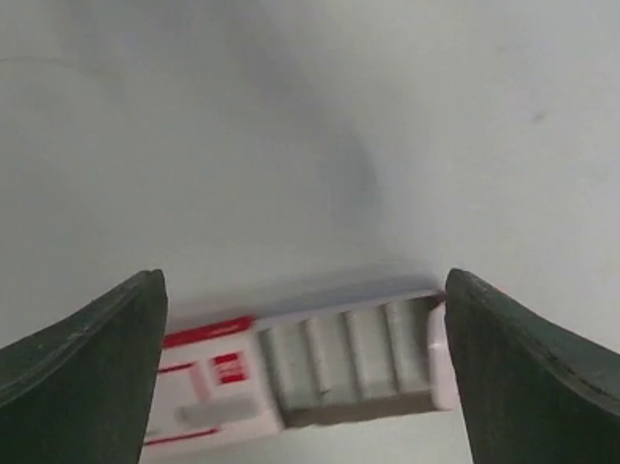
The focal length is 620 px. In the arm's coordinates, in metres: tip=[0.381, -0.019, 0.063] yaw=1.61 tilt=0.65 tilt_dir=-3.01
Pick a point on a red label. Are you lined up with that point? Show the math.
Red label: pixel (229, 365)
Where the gripper would land if it went straight down: (314, 228)
Offset right in the picture ≈ -0.028 m
Offset up in the picture ≈ -0.043 m
Picture right, in the arm's axes = (cos(yaw), sin(yaw)) = (cos(1.61), sin(1.61)) = (-0.039, 0.999)
Picture up, in the arm's axes = (-sin(yaw), cos(yaw)) = (-0.999, -0.039)
Move = offset right · picture right + offset up · picture up = -0.028 · (-0.039, 0.999) + (-0.043) · (-0.999, -0.039) = (0.044, -0.026) m
Target = tip + move = (0.381, -0.019) + (0.044, -0.026) = (0.425, -0.045) m
Length of the move = √(0.044² + (-0.026)²) = 0.051 m
Lined up (within 0.02 m)? 0.051 ≥ 0.02, so no
